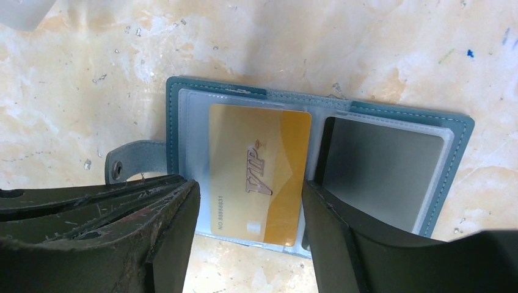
To put the card holder at pixel (x=385, y=149) where the yellow card is, should it go right or left in the photo?
[A] left
[B] right
[A]
Quick one: the yellow card wider than 1 inch?
[A] Yes
[B] No
[A]
